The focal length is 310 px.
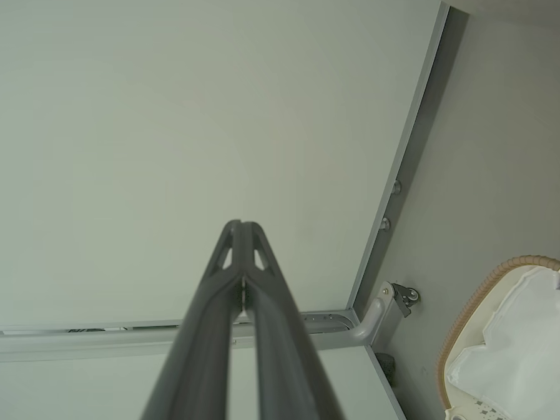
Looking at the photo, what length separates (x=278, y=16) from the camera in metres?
0.522

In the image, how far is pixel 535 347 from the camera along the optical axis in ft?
1.442

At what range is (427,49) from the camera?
60.8 centimetres

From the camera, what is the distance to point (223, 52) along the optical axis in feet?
1.746

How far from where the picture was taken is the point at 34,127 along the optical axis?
50.7cm

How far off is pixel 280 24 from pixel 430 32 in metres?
0.282

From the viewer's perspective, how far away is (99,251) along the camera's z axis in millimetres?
679

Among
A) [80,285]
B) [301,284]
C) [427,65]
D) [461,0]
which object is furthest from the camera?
[301,284]

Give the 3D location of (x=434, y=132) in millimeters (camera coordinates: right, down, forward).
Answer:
(336, -170, 716)

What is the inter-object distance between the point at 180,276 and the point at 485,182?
68.6 centimetres

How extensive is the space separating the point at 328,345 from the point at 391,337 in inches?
7.39

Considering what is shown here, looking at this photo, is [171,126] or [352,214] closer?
[171,126]

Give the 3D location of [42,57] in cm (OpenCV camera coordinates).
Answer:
(-40.7, -26.5, 46.0)

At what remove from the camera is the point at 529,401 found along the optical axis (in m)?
0.449

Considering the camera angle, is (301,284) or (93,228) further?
(301,284)

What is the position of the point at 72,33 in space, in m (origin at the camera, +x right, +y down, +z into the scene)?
(-0.348, -0.301, 0.457)

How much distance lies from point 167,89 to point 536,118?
1.976 ft

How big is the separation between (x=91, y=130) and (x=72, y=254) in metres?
0.324

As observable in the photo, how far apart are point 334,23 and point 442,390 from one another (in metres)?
0.621

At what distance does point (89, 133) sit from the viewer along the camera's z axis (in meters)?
0.542

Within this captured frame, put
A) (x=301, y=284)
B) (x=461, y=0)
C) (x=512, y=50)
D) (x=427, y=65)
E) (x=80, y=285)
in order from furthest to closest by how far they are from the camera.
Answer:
(x=301, y=284) → (x=80, y=285) → (x=427, y=65) → (x=512, y=50) → (x=461, y=0)

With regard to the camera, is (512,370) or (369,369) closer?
(512,370)

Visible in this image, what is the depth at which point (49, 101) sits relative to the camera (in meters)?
0.495
